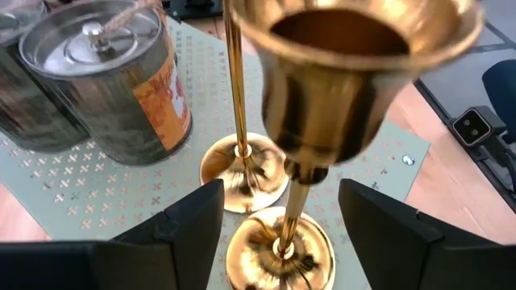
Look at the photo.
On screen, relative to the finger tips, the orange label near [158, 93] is higher.
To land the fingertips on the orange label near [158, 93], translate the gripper 7.4 centimeters left, 3.2 centimeters up and 6.7 centimeters forward.
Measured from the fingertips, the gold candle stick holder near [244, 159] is 7.3 centimeters away.
